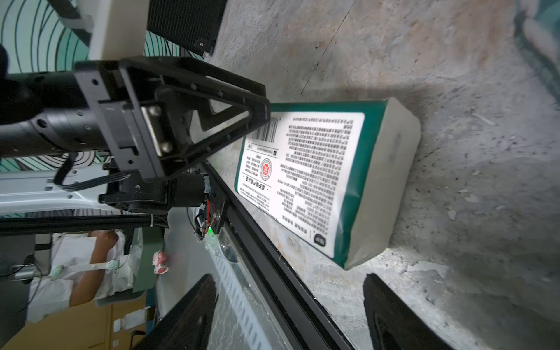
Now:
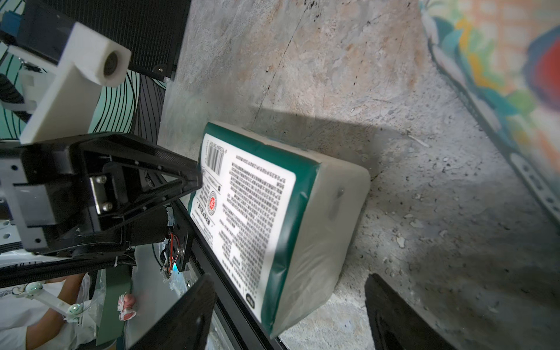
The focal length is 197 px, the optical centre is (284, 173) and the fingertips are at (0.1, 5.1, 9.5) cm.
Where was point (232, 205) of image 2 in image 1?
[292, 161]
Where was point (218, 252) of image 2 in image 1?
[276, 210]
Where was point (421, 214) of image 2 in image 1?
[477, 189]
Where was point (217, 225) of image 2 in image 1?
[274, 186]
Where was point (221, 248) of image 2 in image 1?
[280, 205]
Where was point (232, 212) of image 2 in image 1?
[293, 167]
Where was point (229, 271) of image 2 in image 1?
[291, 222]
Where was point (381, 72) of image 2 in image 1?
[448, 49]
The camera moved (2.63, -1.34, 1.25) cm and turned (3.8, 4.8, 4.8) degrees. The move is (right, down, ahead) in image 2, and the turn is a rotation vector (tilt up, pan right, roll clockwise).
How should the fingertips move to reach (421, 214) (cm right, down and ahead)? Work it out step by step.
In image 1: (477, 189)
Lens distortion: small
Without the rotation = (477, 189) rotated by (-3.8, -4.8, -4.8) degrees = (449, 186)
Shift in x = 449 − 421 = 28 px
Pixels from centre = 449 − 284 = 165 px
Depth = (focal length × move right − pixels from centre × move ahead) ÷ shift = (197 × 2.63 − 165 × 1.25) ÷ 28 = (518.11 − 206.25) ÷ 28 = 311.86 ÷ 28 = 11.1 cm
Right of the camera = (x − centre x) × depth ÷ focal length = (421 − 284) × 11.1 ÷ 197 = 7.7 cm
Down from the camera = (y − centre y) × depth ÷ focal length = (214 − 173) × 11.1 ÷ 197 = 2.3 cm
Offset = (right, down, depth) − fingertips = (7.7, 2.3, 11.1) − (0.1, 5.1, 9.5) = (7.6, -2.8, 1.6) cm
Between the fingers? no
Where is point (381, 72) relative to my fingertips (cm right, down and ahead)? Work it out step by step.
In image 1: (448, 49)
Lens distortion: small
Without the rotation = (448, 49) rotated by (-3.8, -4.8, -4.8) degrees = (407, 62)
Shift in x = 407 − 381 = 26 px
Pixels from centre = 407 − 284 = 123 px
Depth = (focal length × move right − pixels from centre × move ahead) ÷ shift = (197 × 2.63 − 123 × 1.25) ÷ 26 = (518.11 − 153.75) ÷ 26 = 364.36 ÷ 26 = 14.0 cm
Right of the camera ≈ 6.9 cm
Down from the camera ≈ -6.7 cm
Offset = (right, down, depth) − fingertips = (6.9, -6.7, 14.0) − (0.1, 5.1, 9.5) = (6.8, -11.8, 4.5) cm
Between the fingers? no
